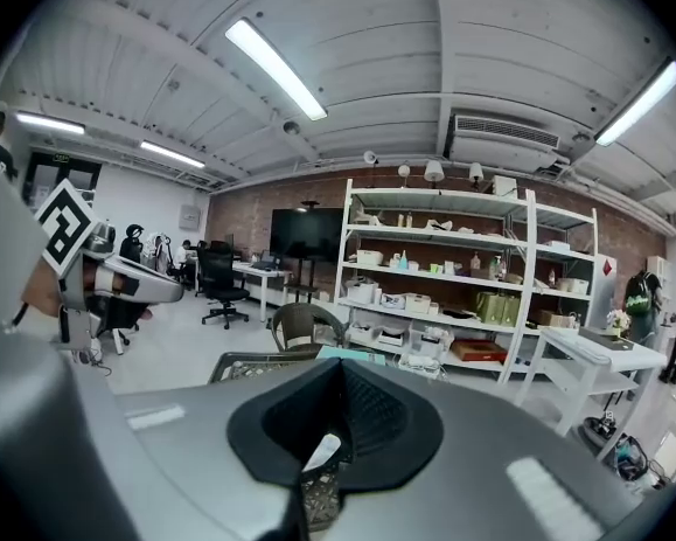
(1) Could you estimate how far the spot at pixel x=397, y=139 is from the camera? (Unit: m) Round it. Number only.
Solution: 2.12
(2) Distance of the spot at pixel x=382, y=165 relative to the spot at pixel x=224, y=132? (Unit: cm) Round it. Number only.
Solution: 254
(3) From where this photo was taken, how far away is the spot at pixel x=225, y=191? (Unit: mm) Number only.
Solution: 3806
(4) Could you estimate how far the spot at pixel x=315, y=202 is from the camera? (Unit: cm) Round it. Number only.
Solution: 232
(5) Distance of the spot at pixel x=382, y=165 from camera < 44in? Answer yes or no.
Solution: No.
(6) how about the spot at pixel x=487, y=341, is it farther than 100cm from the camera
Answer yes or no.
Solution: Yes.
